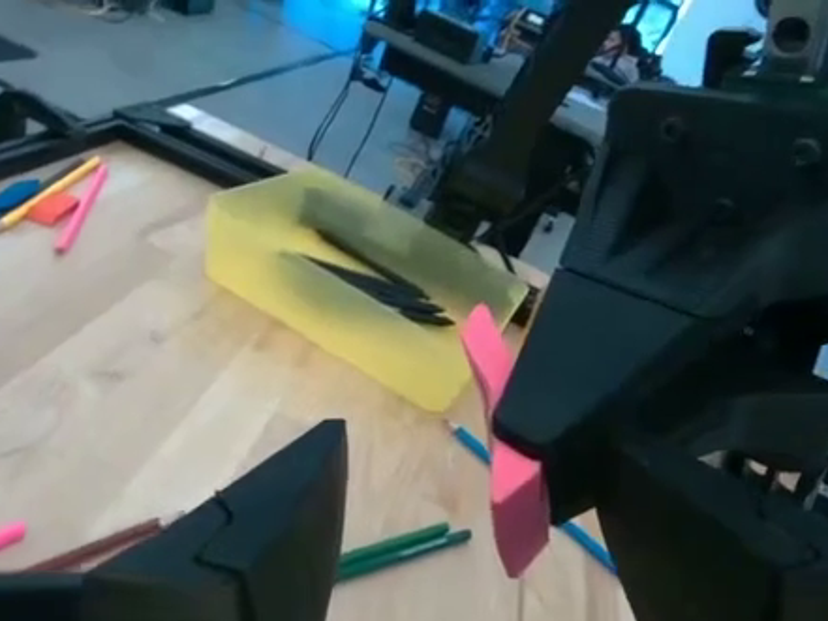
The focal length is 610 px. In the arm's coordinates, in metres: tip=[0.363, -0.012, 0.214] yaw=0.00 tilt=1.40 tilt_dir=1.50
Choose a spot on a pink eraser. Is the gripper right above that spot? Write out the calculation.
Pink eraser: at (500, 460)
Spot straight below the gripper: (471, 449)
Gap right in the picture ≈ 0.002 m
Gap up in the picture ≈ -0.008 m
Picture right, in the arm's axes = (cos(yaw), sin(yaw)) = (cos(0.00), sin(0.00)) = (1.000, 0.000)
Picture up, in the arm's axes = (-sin(yaw), cos(yaw)) = (0.000, 1.000)
Move = gap right * picture right + gap up * picture up = 0.002 * (1.000, 0.000) + (-0.008) * (0.000, 1.000) = (0.002, -0.008) m
Target = tip + move = (0.363, -0.012) + (0.002, -0.008) = (0.365, -0.020) m
Length of the move = sqrt(0.002^2 + (-0.008)^2) = 0.008 m
Lined up (within 0.02 m)? 0.008 < 0.02, so yes
